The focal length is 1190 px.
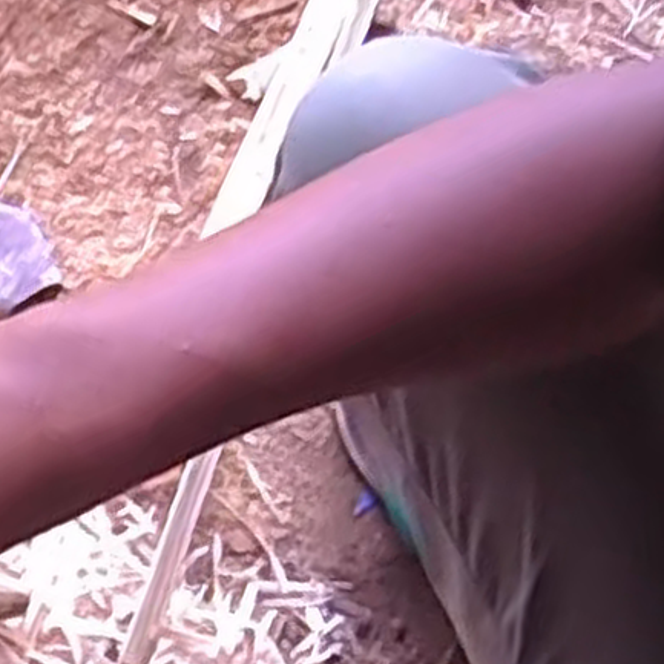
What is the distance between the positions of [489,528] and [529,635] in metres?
0.051

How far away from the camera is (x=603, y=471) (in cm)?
47.5

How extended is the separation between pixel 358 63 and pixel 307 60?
1.671 ft

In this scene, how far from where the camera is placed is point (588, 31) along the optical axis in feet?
3.370

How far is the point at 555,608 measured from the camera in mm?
493

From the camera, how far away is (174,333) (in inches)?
12.76

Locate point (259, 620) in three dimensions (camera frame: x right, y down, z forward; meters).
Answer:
(-0.048, 0.192, 0.810)

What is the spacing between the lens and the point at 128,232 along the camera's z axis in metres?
0.914

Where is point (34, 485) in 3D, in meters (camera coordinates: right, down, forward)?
(-0.075, 0.039, 0.306)

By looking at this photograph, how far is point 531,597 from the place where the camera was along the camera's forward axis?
49.5 cm

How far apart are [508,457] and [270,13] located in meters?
0.617

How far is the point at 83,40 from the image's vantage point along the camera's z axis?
98.1cm

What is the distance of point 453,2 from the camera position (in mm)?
1028

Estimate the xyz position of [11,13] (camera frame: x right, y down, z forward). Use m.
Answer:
(-0.269, -0.268, 0.992)

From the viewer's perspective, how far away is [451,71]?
1.543 feet
